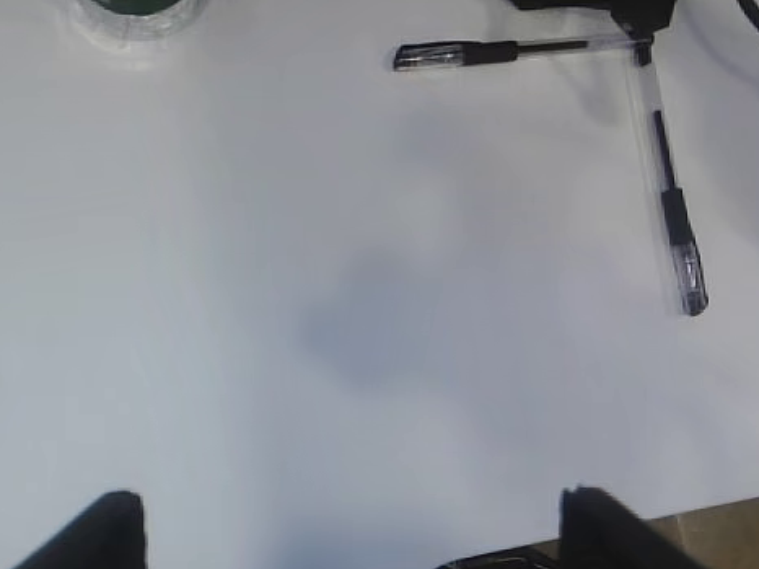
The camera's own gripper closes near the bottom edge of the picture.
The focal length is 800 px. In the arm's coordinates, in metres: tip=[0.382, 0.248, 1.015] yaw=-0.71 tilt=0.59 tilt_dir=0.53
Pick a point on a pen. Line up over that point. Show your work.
Pen: pixel (673, 202)
Where the gripper would land: (227, 503)
Error right in the image ≈ 0.230 m
Error up in the image ≈ 0.157 m
Image right, in the arm's axes = (cos(yaw), sin(yaw)) = (cos(-0.71), sin(-0.71)) = (0.758, -0.652)
Image up, in the arm's axes = (-sin(yaw), cos(yaw)) = (0.652, 0.758)
Move = error right × image right + error up × image up = 0.230 × (0.758, -0.652) + 0.157 × (0.652, 0.758) = (0.277, -0.031) m
Goal = tip + move = (0.382, 0.248) + (0.277, -0.031) = (0.659, 0.217) m
Length of the move = √(0.277² + (-0.031)²) = 0.279 m
Already lined up (within 0.02 m)? 0.279 ≥ 0.02, so no
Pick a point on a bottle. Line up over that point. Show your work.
Bottle: pixel (131, 4)
Where the gripper would land: (227, 503)
Error right in the image ≈ -0.051 m
Error up in the image ≈ 0.214 m
Image right, in the arm's axes = (cos(yaw), sin(yaw)) = (cos(-0.71), sin(-0.71)) = (0.758, -0.652)
Image up, in the arm's axes = (-sin(yaw), cos(yaw)) = (0.652, 0.758)
Move = error right × image right + error up × image up = -0.051 × (0.758, -0.652) + 0.214 × (0.652, 0.758) = (0.101, 0.195) m
Goal = tip + move = (0.382, 0.248) + (0.101, 0.195) = (0.483, 0.443) m
Length of the move = √(0.101² + 0.195²) = 0.220 m
Already lined up (within 0.02 m)? 0.220 ≥ 0.02, so no
